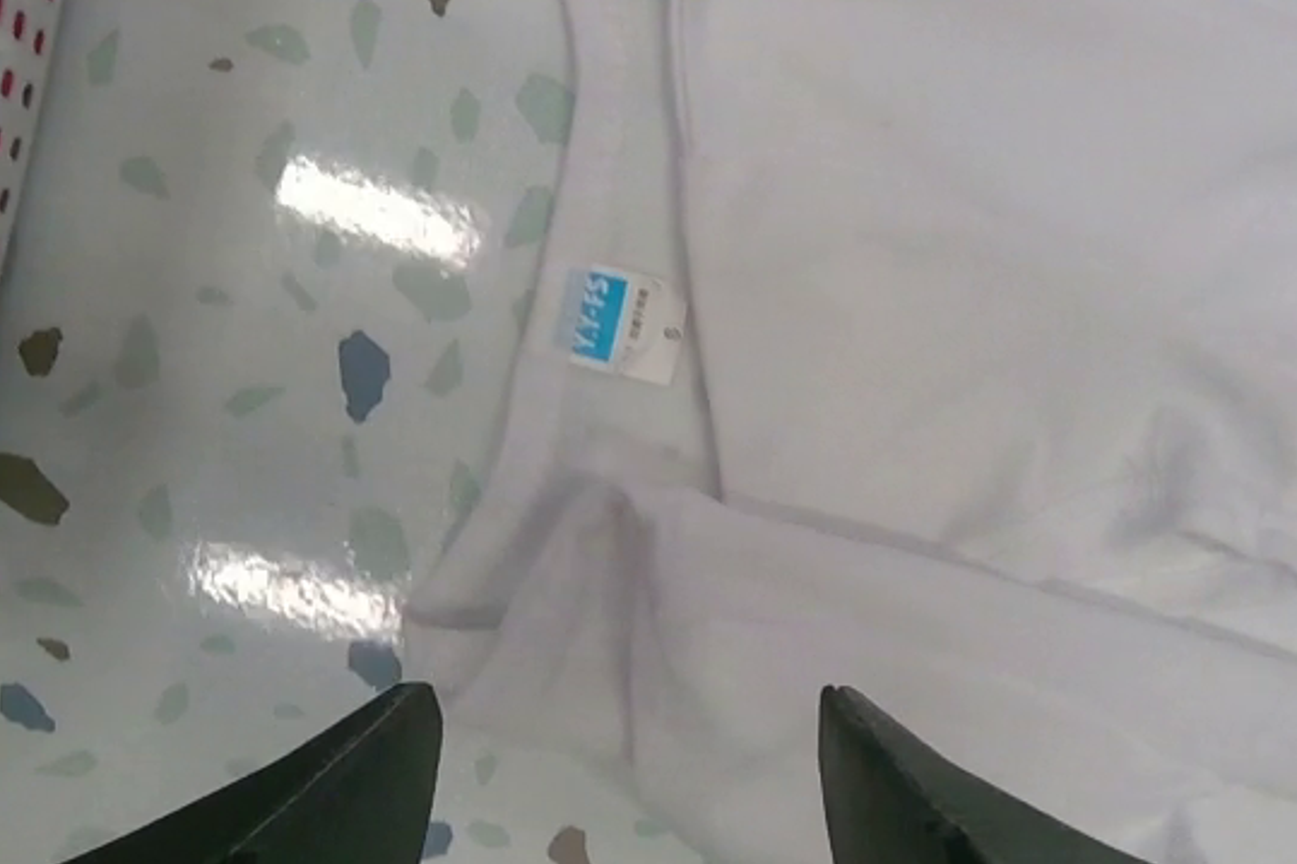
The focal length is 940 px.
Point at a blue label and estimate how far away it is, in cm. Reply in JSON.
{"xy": [600, 306], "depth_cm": 23.3}
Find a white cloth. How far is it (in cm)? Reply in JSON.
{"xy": [963, 179], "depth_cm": 23.9}
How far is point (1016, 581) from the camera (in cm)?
26.0
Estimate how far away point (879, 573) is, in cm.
25.5
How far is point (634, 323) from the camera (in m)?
0.235
